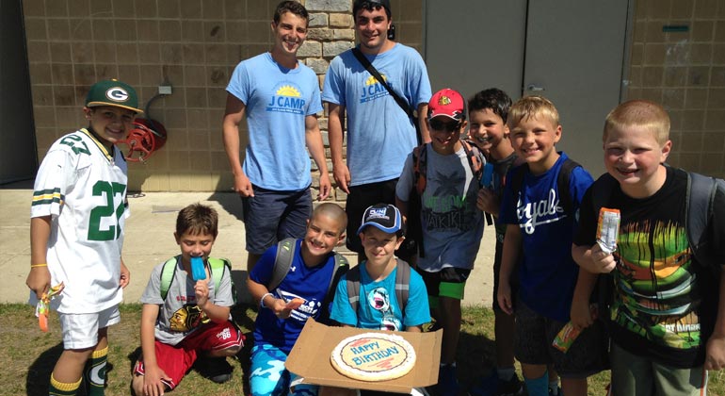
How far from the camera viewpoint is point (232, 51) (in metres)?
7.71

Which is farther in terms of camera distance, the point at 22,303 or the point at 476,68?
the point at 476,68

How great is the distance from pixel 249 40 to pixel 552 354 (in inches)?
240

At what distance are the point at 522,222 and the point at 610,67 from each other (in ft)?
18.9

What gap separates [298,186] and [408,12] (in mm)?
4219

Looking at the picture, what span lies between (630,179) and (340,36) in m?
4.11

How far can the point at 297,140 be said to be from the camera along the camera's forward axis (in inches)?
156

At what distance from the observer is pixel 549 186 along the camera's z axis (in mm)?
2729

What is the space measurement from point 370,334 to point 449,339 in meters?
0.57

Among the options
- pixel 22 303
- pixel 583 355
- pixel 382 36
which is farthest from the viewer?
pixel 22 303

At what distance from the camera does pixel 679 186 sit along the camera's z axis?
220 cm

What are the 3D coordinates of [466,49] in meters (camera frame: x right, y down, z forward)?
(1.32, -1.89, 7.68)

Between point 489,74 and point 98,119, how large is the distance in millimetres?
5767

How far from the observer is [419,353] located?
2895mm

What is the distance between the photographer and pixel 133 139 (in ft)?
24.9

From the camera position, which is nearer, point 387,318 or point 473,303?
point 387,318

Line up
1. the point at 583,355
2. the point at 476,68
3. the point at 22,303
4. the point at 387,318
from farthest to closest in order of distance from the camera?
1. the point at 476,68
2. the point at 22,303
3. the point at 387,318
4. the point at 583,355

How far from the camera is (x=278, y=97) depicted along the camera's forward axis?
384cm

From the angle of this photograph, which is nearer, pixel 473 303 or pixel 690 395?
pixel 690 395

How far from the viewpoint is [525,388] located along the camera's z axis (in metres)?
3.30

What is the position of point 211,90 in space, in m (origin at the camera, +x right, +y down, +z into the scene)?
(-1.96, -1.40, 7.84)

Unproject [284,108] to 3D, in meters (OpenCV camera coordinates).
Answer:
(-0.50, -0.57, 3.87)

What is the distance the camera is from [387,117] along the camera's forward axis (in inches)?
152
